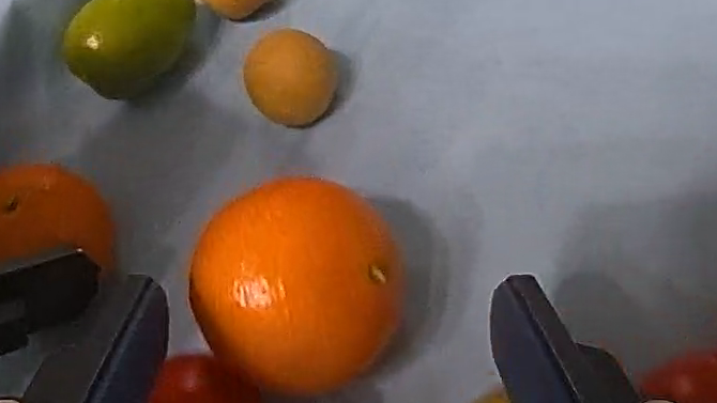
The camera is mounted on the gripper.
To stop the yellow-green fruit located at (287, 71) from being pushed sideways into the green fruit located at (126, 36), which side of the yellow-green fruit located at (287, 71) should a stopper go on, right or left, as the camera sees it?
Answer: left
For a vector drawn from the green fruit located at (126, 36) to the yellow-green fruit located at (287, 71) in image coordinates, does its horizontal component point left or right?
Answer: right
